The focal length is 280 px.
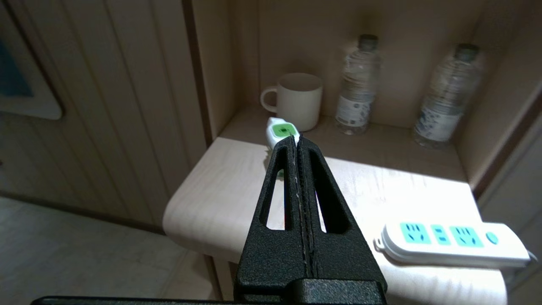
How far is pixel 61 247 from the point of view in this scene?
1.215 m

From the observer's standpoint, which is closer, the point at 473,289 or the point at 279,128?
the point at 473,289

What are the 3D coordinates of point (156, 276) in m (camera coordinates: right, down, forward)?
(-0.459, 0.486, 1.100)

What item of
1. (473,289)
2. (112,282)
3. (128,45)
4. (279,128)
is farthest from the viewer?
(112,282)

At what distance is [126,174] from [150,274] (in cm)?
42.1

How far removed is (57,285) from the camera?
3.564 feet

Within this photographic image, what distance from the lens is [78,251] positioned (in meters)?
1.198

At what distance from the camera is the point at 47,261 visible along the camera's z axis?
3.823ft

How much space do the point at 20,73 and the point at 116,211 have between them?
64.7 cm

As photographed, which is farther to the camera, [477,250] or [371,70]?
[371,70]

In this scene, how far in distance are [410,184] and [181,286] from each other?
3.201 feet

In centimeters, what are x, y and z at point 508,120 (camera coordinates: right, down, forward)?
(32.1, -4.9, 36.3)

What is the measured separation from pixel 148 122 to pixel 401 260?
30.51 inches

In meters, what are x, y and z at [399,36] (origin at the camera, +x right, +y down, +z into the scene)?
(0.216, -0.200, 0.453)

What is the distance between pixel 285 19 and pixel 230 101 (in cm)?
18.3

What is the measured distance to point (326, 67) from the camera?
0.520 metres

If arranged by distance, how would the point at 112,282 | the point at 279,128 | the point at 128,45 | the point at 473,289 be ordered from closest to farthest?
the point at 473,289
the point at 279,128
the point at 128,45
the point at 112,282

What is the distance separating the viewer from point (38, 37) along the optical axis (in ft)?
2.461

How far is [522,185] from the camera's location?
0.565 metres

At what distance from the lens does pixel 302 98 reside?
0.489 meters

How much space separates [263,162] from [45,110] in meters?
0.904

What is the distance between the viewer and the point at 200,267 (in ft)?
3.687

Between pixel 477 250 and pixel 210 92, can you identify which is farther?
pixel 210 92
